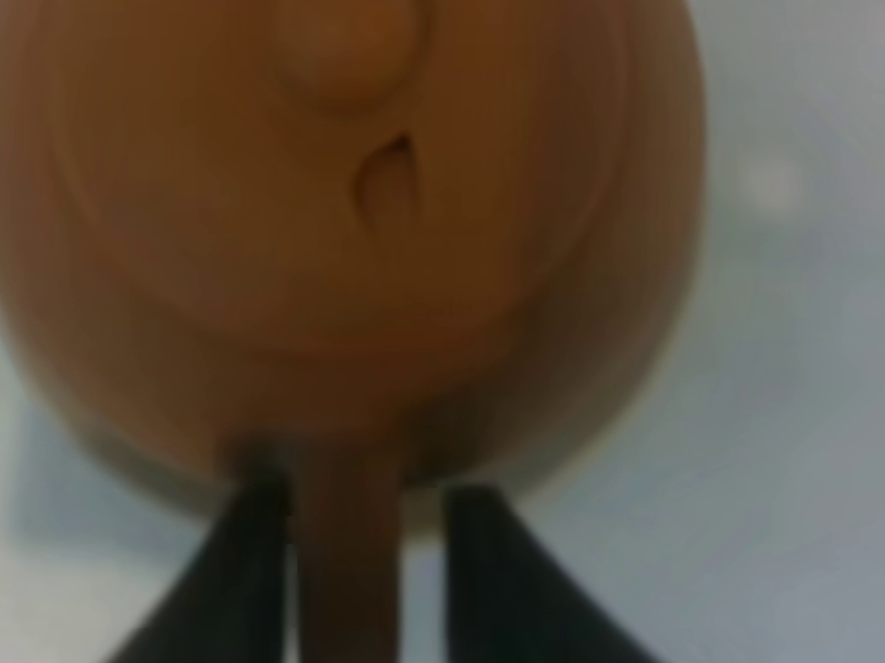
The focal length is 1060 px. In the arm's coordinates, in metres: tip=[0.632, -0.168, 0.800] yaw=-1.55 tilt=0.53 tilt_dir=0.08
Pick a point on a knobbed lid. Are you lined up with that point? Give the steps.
Knobbed lid: at (338, 177)
Going straight down, the gripper lands at: (345, 498)
Gap right in the image ≈ -0.001 m
Gap up in the image ≈ 0.039 m
Image right, in the arm's axes = (cos(yaw), sin(yaw)) = (cos(-1.55), sin(-1.55)) = (0.021, -1.000)
Image up, in the arm's axes = (-sin(yaw), cos(yaw)) = (1.000, 0.021)
Move = gap right · image right + gap up · image up = -0.001 · (0.021, -1.000) + 0.039 · (1.000, 0.021) = (0.039, 0.002) m
New position = tip + move = (0.632, -0.168) + (0.039, 0.002) = (0.671, -0.166) m
Distance to move = √(0.039² + 0.002²) = 0.039 m
Lined up (within 0.02 m)? 0.039 ≥ 0.02, so no
